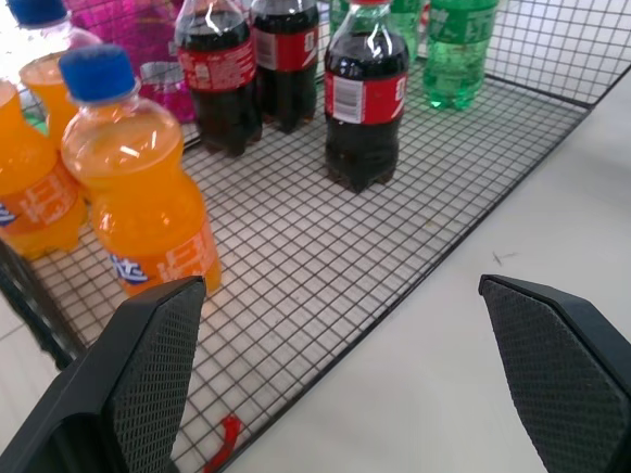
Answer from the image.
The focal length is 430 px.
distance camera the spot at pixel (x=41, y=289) 29.1 cm
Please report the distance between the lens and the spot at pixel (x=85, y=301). 28.3 cm
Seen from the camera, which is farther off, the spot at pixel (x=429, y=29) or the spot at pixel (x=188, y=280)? The spot at pixel (x=429, y=29)
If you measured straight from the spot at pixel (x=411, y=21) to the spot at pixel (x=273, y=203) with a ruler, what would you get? 27.4 cm
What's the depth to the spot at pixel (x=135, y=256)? 23.3 cm
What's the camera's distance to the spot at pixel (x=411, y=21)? 46.8 cm
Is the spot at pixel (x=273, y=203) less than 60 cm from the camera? Yes
